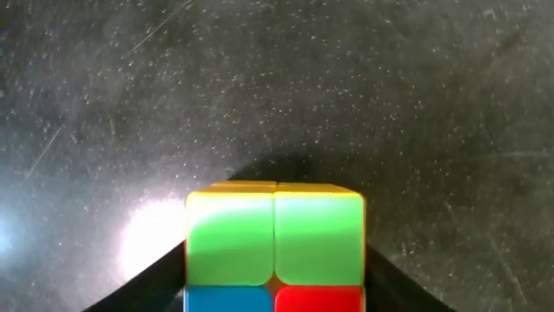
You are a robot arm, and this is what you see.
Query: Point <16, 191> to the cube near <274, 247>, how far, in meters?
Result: Approx. 0.135 meters.
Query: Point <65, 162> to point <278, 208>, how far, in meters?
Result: Approx. 0.117 meters.
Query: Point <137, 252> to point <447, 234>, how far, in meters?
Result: Approx. 0.140 meters.
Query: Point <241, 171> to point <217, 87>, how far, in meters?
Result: Approx. 0.041 meters.
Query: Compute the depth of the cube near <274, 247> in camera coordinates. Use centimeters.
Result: Approx. 7.3 centimeters.
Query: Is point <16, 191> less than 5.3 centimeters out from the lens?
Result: No.
